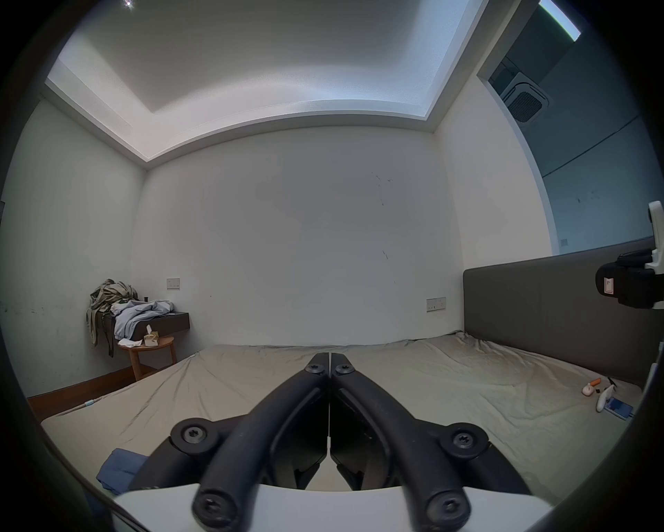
Camera distance of the spot at pixel 469,254 in cm? Answer in JSON.
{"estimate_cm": 131}
Estimate how far from the lens the spot at pixel 254,265 is. Measure in cm. Answer in JSON.
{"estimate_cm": 140}
Work out how far the spot at pixel 406,307 is from the spot at pixel 372,233. Measure in cm. Answer in JSON.
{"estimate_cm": 60}
